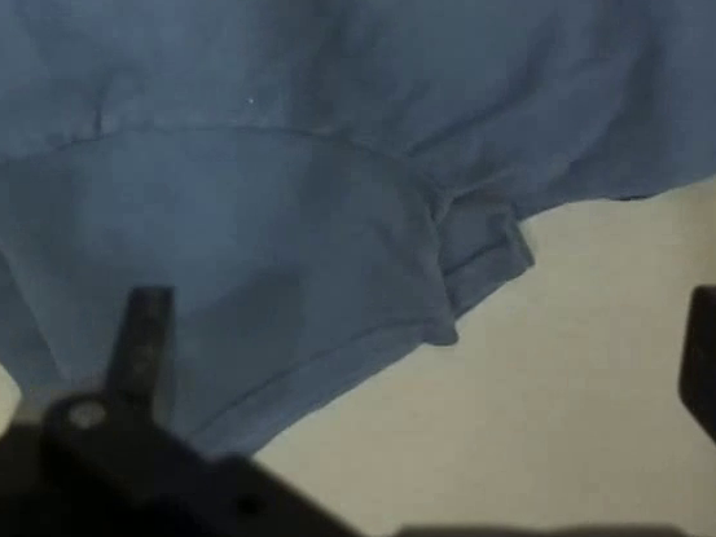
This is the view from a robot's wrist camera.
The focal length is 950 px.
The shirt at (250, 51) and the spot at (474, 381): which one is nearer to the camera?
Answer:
It's the shirt at (250, 51).
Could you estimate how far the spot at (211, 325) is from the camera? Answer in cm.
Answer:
Around 30.9cm.
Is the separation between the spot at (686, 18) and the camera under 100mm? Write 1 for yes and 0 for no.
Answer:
0
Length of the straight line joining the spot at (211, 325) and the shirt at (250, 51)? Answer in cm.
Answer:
Best guess: 9.1cm.
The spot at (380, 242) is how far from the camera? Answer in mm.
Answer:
It's about 298mm away.
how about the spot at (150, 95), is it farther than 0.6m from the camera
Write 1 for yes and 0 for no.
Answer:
0
